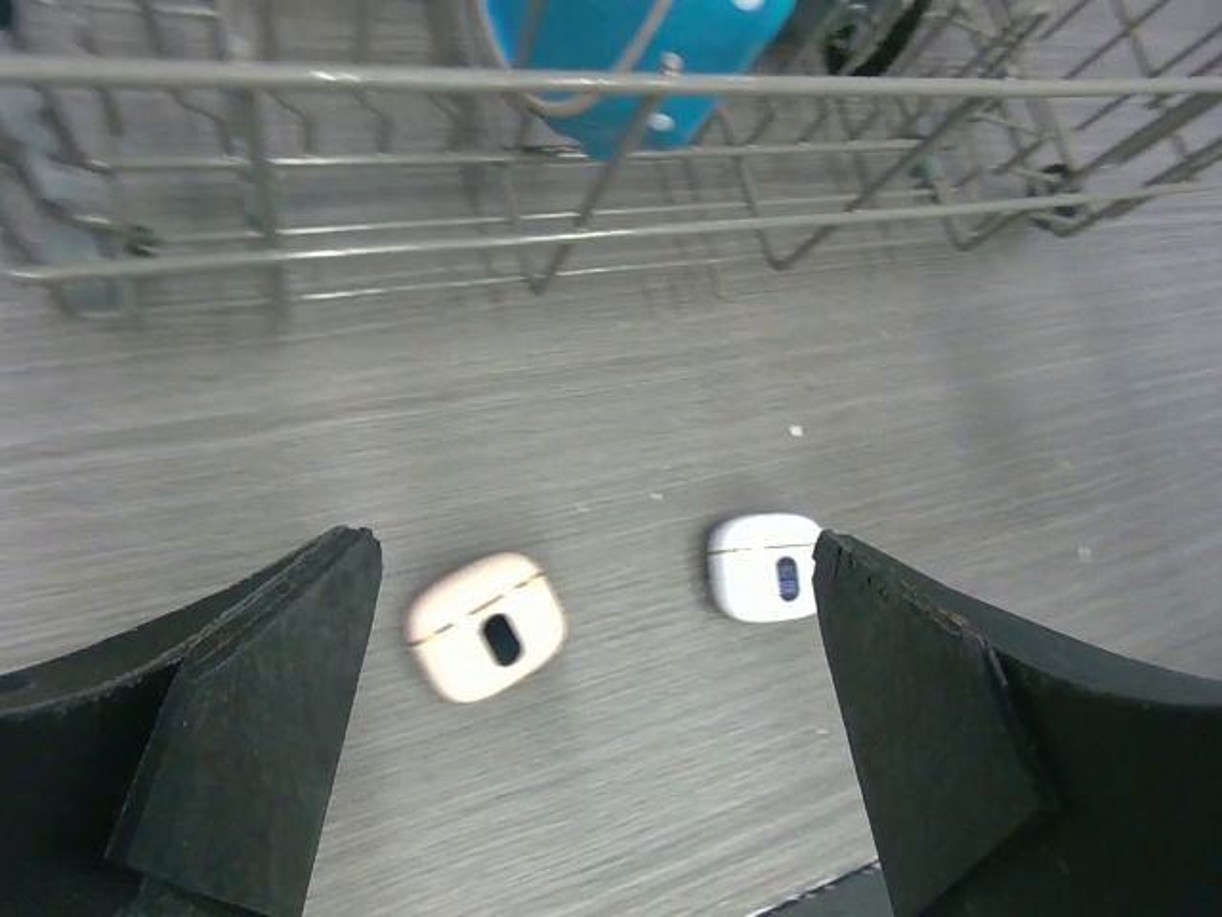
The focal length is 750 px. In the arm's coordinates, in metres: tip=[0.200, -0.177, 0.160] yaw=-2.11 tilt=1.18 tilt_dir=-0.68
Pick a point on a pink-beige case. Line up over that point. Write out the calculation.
Pink-beige case: pixel (485, 627)
Going straight down, the gripper lands at: (483, 606)
Offset right in the image ≈ 0.001 m
Offset up in the image ≈ -0.006 m
Image right, in the arm's axes = (cos(yaw), sin(yaw)) = (cos(-2.11), sin(-2.11)) = (-0.513, -0.858)
Image up, in the arm's axes = (-sin(yaw), cos(yaw)) = (0.858, -0.513)
Move = offset right * image right + offset up * image up = 0.001 * (-0.513, -0.858) + (-0.006) * (0.858, -0.513) = (-0.006, 0.002) m
Goal = tip + move = (0.200, -0.177) + (-0.006, 0.002) = (0.194, -0.175) m
Length of the move = sqrt((-0.006)^2 + 0.002^2) = 0.006 m
Lined up before moving (within 0.02 m)? 0.006 < 0.02, so yes
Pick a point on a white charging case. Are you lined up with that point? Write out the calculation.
White charging case: pixel (764, 566)
Going straight down, the gripper lands at: (483, 606)
Offset right in the image ≈ 0.113 m
Offset up in the image ≈ 0.020 m
Image right, in the arm's axes = (cos(yaw), sin(yaw)) = (cos(-2.11), sin(-2.11)) = (-0.513, -0.858)
Image up, in the arm's axes = (-sin(yaw), cos(yaw)) = (0.858, -0.513)
Move = offset right * image right + offset up * image up = 0.113 * (-0.513, -0.858) + 0.020 * (0.858, -0.513) = (-0.041, -0.107) m
Goal = tip + move = (0.200, -0.177) + (-0.041, -0.107) = (0.159, -0.284) m
Length of the move = sqrt((-0.041)^2 + (-0.107)^2) = 0.115 m
Lined up (within 0.02 m)? 0.115 >= 0.02, so no
